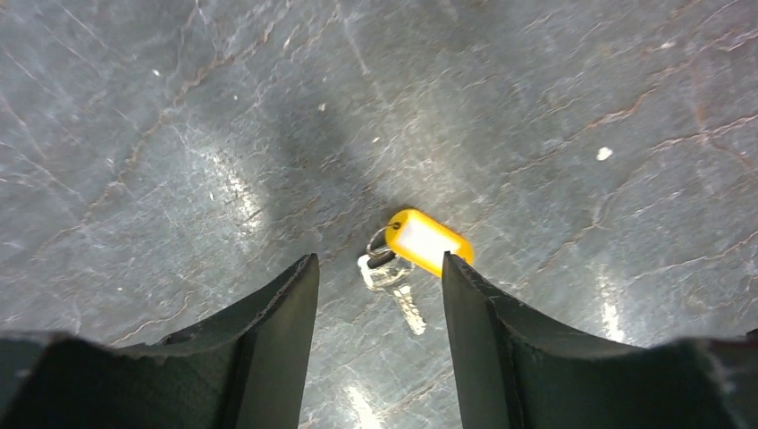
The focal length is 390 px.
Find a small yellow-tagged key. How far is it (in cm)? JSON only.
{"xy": [419, 239], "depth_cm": 17.2}
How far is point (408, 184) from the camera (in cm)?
17.4
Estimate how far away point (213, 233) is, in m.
0.165
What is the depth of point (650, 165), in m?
0.194
